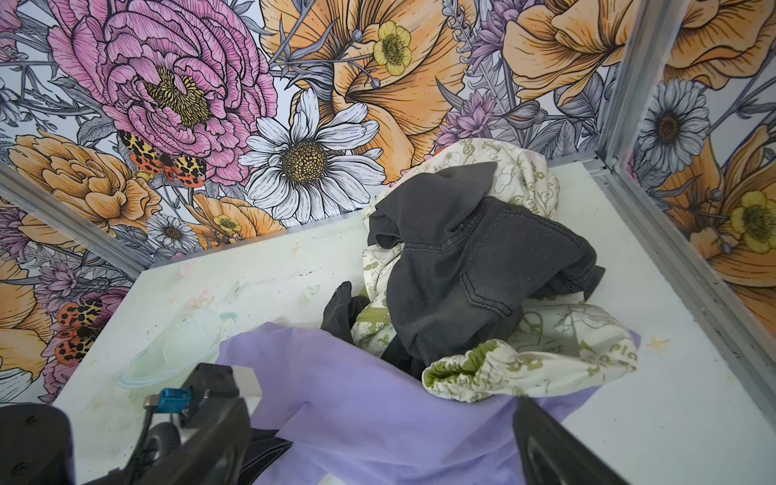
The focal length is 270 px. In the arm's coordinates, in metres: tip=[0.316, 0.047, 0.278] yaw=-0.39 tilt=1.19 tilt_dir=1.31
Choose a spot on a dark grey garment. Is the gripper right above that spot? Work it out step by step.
Dark grey garment: pixel (486, 255)
Spot straight below the gripper: (449, 465)
Offset right in the image ≈ 0.075 m
Offset up in the image ≈ 0.168 m
Image right, in the arm's axes = (cos(yaw), sin(yaw)) = (cos(-0.39), sin(-0.39)) = (0.925, -0.380)
Image up, in the arm's axes = (-sin(yaw), cos(yaw)) = (0.380, 0.925)
Move = offset right × image right + offset up × image up = 0.075 × (0.925, -0.380) + 0.168 × (0.380, 0.925) = (0.133, 0.127) m
Goal = tip + move = (0.316, 0.047) + (0.133, 0.127) = (0.449, 0.174) m
Length of the move = √(0.133² + 0.127²) = 0.184 m
Lined up (within 0.02 m)? 0.184 ≥ 0.02, so no
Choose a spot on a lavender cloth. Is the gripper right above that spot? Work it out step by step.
Lavender cloth: pixel (370, 430)
Spot straight below the gripper: (449, 465)
Offset right in the image ≈ -0.071 m
Offset up in the image ≈ 0.029 m
Image right, in the arm's axes = (cos(yaw), sin(yaw)) = (cos(-0.39), sin(-0.39)) = (0.925, -0.380)
Image up, in the arm's axes = (-sin(yaw), cos(yaw)) = (0.380, 0.925)
Move = offset right × image right + offset up × image up = -0.071 × (0.925, -0.380) + 0.029 × (0.380, 0.925) = (-0.055, 0.054) m
Goal = tip + move = (0.316, 0.047) + (-0.055, 0.054) = (0.261, 0.101) m
Length of the move = √((-0.055)² + 0.054²) = 0.077 m
Lined up (within 0.02 m)? 0.077 ≥ 0.02, so no
